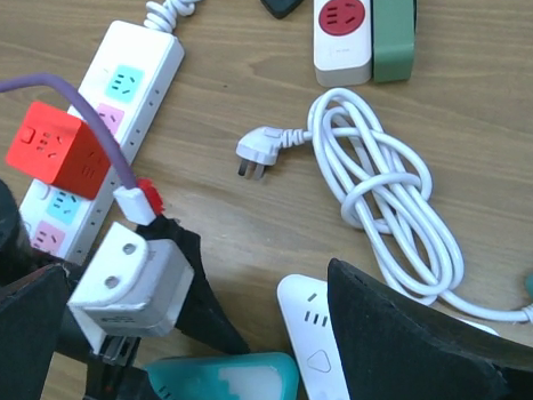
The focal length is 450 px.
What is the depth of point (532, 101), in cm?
33.4
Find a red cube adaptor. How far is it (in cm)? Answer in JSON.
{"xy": [55, 148], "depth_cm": 36.2}
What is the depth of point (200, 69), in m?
0.439
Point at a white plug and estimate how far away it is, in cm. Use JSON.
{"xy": [257, 150], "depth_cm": 36.9}
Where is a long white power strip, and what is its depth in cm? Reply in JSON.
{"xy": [123, 109], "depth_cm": 42.0}
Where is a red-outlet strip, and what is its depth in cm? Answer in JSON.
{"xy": [346, 1], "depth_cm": 36.8}
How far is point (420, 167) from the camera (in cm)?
31.9
